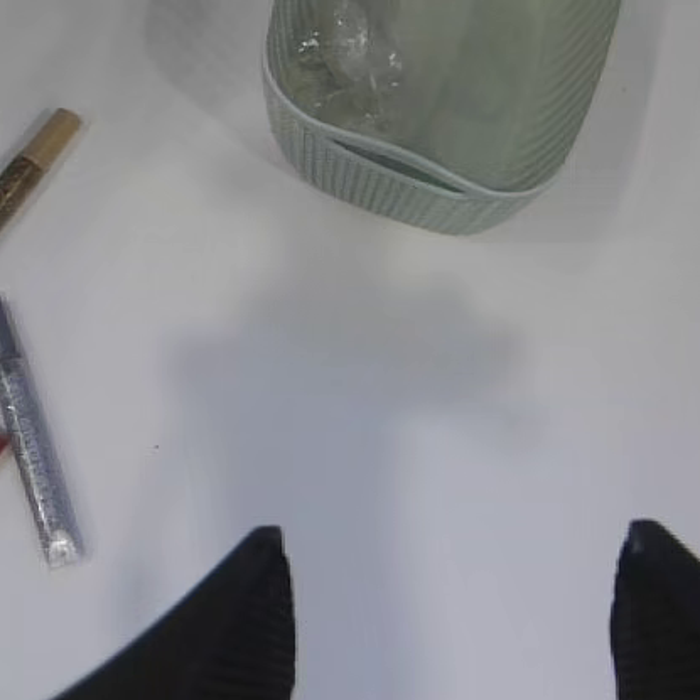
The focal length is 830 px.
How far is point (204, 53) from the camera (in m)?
0.449
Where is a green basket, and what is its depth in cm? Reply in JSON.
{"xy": [441, 102], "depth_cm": 46.7}
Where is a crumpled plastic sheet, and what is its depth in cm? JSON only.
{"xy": [339, 51], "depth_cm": 42.6}
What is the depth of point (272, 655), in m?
0.104
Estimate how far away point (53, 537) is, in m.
0.374
